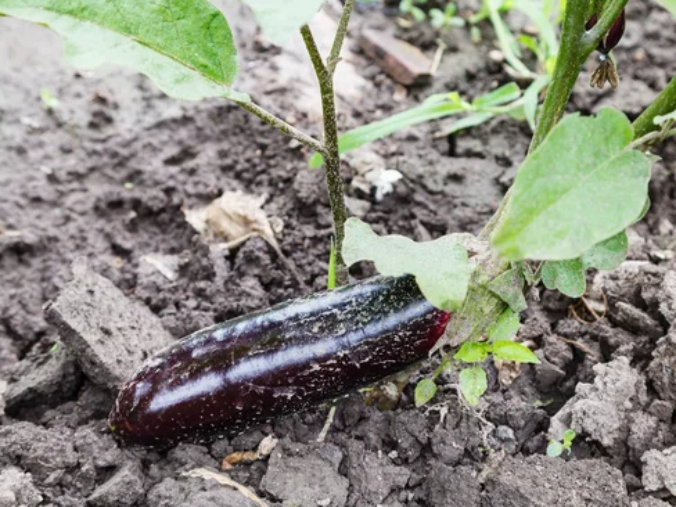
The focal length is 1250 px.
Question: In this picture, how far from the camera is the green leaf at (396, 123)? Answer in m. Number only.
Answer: 0.846

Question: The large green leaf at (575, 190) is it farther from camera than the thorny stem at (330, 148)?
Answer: no

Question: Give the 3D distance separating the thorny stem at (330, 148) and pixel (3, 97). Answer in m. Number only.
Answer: 0.371

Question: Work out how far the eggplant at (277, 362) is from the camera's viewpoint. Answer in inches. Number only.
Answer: 27.3

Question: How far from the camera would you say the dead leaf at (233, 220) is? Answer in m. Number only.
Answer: 0.871

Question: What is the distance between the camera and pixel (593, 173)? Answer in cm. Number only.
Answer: 58.5

